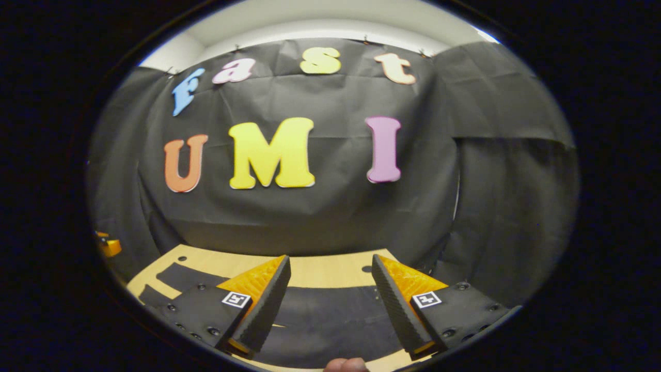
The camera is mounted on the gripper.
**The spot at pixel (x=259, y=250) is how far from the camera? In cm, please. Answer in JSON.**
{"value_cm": 65}

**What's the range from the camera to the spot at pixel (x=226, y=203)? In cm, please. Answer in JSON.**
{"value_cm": 62}

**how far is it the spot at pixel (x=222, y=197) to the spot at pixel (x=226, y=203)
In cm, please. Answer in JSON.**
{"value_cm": 4}

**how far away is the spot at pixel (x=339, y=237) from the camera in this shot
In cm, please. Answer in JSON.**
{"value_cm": 70}

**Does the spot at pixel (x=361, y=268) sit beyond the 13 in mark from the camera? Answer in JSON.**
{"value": true}

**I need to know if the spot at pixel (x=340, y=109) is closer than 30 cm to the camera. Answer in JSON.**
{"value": false}

